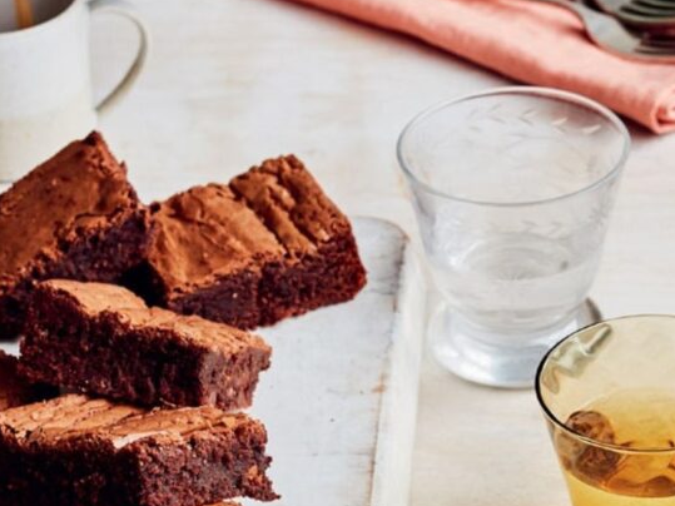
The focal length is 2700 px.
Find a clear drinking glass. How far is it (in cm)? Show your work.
Location: (511, 221)
Edges: (492, 382), (526, 87)
Span in pixels = sqrt((526 - 492)^2 + (382 - 87)^2) = 297 px
Physical span: about 10.2 cm
Distance from the camera = focal length * physical span / span in pixels = 2700 * 10.2 / 297 = 92.7 cm
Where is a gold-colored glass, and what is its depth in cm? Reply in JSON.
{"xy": [651, 444], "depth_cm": 84.1}
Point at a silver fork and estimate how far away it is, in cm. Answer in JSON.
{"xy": [589, 16], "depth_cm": 109.2}
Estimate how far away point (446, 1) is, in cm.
112.4
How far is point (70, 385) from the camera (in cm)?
84.8
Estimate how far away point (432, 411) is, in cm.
91.2
